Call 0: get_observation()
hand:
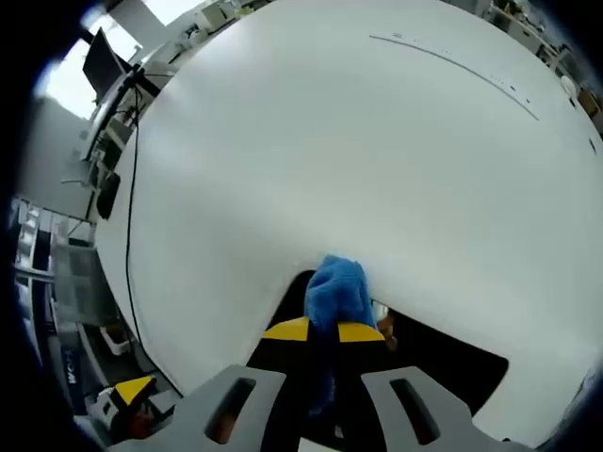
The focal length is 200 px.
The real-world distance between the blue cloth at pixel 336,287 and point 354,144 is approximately 0.119 m.
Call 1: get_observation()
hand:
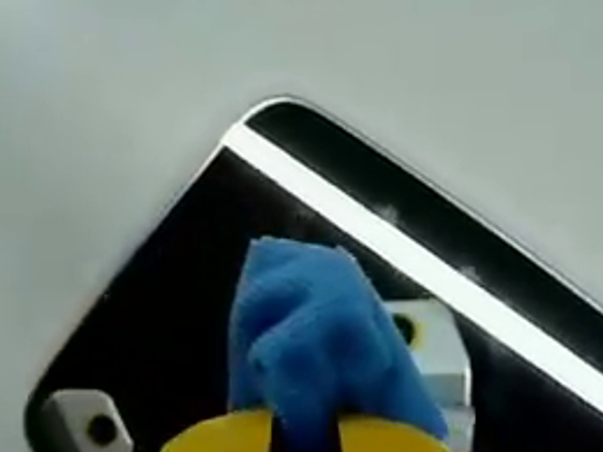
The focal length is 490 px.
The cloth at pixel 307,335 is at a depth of 0.104 m.
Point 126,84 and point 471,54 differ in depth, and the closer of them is point 471,54.
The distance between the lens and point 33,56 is 0.194 m.
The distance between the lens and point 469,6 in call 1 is 0.159 m.
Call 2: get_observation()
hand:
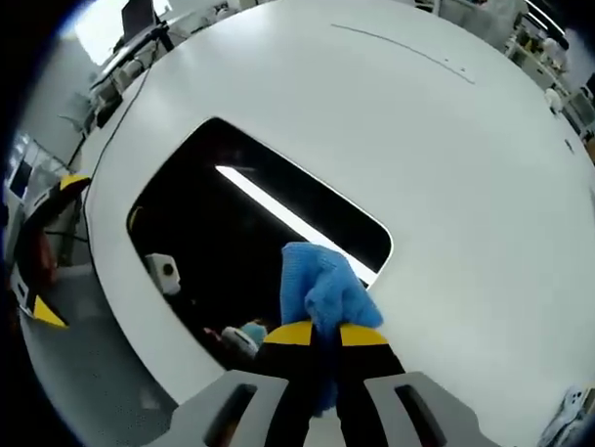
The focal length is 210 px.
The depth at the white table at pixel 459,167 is 0.148 m.
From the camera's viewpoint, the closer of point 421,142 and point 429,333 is point 429,333.
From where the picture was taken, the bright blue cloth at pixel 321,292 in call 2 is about 0.099 m away.
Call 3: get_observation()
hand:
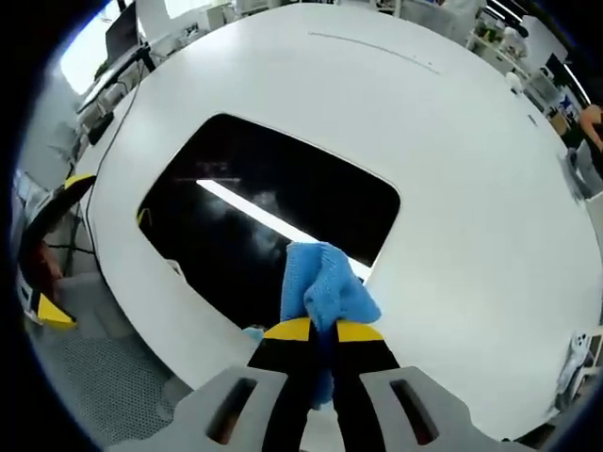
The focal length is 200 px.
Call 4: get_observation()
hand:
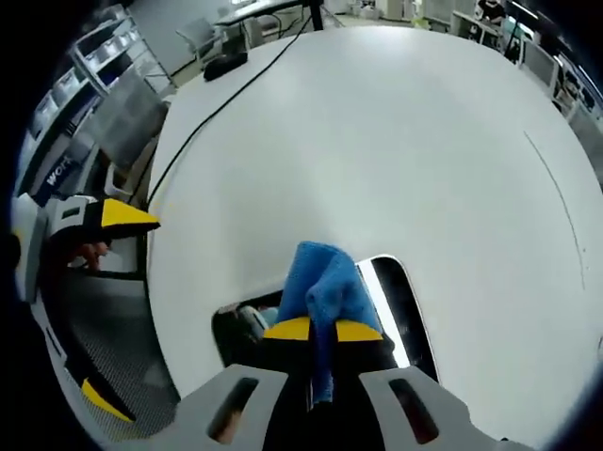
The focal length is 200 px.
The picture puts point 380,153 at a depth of 0.165 m.
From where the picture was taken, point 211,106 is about 0.241 m away.
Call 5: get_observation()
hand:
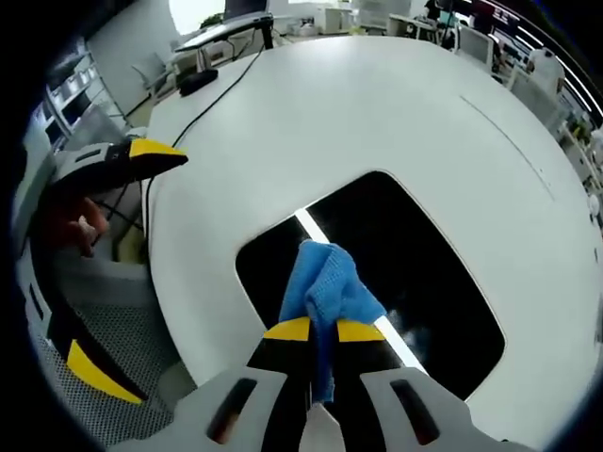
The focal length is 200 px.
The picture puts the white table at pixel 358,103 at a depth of 0.228 m.
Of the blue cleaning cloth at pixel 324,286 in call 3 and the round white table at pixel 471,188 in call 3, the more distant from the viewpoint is the round white table.
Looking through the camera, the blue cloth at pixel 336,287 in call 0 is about 0.102 m away.
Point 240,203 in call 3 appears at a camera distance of 0.154 m.
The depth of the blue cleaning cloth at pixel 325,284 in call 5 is 0.104 m.
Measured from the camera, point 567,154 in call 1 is 0.141 m away.
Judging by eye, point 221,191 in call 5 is 0.183 m from the camera.
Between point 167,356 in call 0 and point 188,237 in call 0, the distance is 0.168 m.
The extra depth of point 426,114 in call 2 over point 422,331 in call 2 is 0.054 m.
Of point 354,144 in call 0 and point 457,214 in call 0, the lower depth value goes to point 457,214 in call 0.
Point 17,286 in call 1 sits 0.168 m from the camera.
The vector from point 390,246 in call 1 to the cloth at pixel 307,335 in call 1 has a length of 0.048 m.
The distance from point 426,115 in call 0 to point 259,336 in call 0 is 0.255 m.
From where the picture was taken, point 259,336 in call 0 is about 0.145 m away.
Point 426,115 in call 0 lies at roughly 0.149 m from the camera.
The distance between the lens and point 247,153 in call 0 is 0.178 m.
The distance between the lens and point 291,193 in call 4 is 0.165 m.
